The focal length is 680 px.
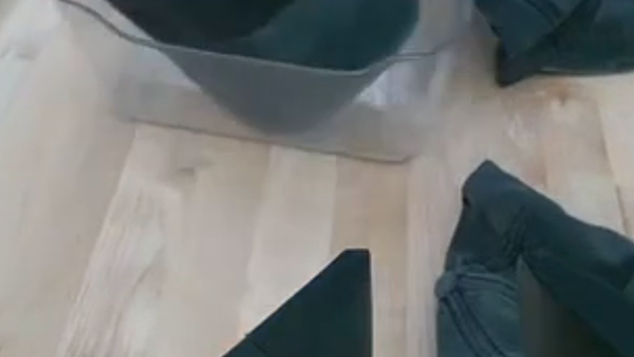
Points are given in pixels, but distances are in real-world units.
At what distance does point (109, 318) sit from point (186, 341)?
4.6 cm

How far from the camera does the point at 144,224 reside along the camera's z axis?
1.406 ft

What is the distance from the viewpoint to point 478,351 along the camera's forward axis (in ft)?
1.094

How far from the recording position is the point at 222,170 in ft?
1.493

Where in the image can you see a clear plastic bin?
(326, 103)

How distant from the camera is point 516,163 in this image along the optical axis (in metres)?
0.454

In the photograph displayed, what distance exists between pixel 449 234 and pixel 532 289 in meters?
0.328

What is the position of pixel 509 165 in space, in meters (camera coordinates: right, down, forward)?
(0.132, -0.009, 0.453)

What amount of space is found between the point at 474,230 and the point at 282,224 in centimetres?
12.0

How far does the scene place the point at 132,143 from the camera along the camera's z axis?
47.0cm

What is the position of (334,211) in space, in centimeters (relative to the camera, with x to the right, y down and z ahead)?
(1.2, 2.1, 43.2)

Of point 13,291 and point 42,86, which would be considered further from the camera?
point 42,86

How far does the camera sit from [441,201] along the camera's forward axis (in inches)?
17.18

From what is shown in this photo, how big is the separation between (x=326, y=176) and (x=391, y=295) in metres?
0.096

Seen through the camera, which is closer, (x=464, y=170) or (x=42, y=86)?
(x=464, y=170)

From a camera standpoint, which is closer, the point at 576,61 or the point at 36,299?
the point at 36,299

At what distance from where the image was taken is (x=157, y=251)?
41.7cm

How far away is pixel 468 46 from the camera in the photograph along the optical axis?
0.529 meters
